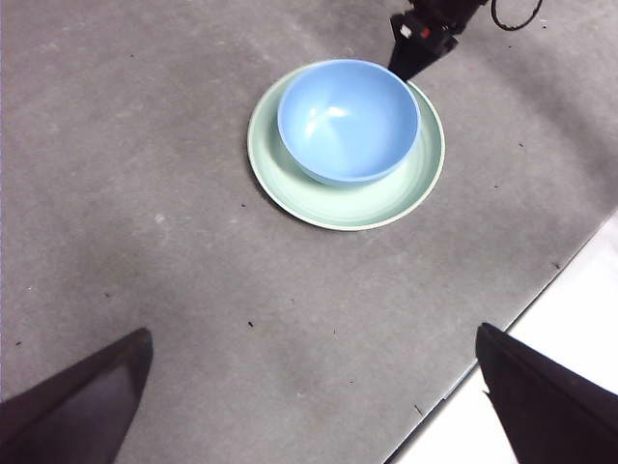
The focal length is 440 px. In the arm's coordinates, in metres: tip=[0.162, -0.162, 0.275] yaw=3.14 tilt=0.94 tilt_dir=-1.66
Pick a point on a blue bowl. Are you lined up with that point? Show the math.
Blue bowl: pixel (349, 118)
Going straight down, the gripper lands at: (281, 453)
Offset right in the image ≈ 0.060 m
Offset up in the image ≈ 0.323 m
Image right, in the arm's axes = (cos(yaw), sin(yaw)) = (cos(3.14), sin(3.14)) = (-1.000, 0.002)
Image up, in the arm's axes = (-sin(yaw), cos(yaw)) = (-0.002, -1.000)
Move = offset right * image right + offset up * image up = 0.060 * (-1.000, 0.002) + 0.323 * (-0.002, -1.000) = (-0.061, -0.323) m
New position = tip + move = (0.162, -0.162) + (-0.061, -0.323) = (0.101, -0.485) m
Length of the move = sqrt((-0.061)^2 + (-0.323)^2) = 0.329 m
Lined up (within 0.02 m)? 0.329 >= 0.02, so no
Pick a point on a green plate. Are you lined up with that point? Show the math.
Green plate: pixel (368, 207)
Going straight down, the gripper lands at: (281, 453)
Offset right in the image ≈ 0.081 m
Offset up in the image ≈ 0.224 m
Image right, in the arm's axes = (cos(yaw), sin(yaw)) = (cos(3.14), sin(3.14)) = (-1.000, 0.002)
Image up, in the arm's axes = (-sin(yaw), cos(yaw)) = (-0.002, -1.000)
Move = offset right * image right + offset up * image up = 0.081 * (-1.000, 0.002) + 0.224 * (-0.002, -1.000) = (-0.081, -0.224) m
New position = tip + move = (0.162, -0.162) + (-0.081, -0.224) = (0.081, -0.386) m
Length of the move = sqrt((-0.081)^2 + (-0.224)^2) = 0.238 m
Lined up (within 0.02 m)? 0.238 >= 0.02, so no
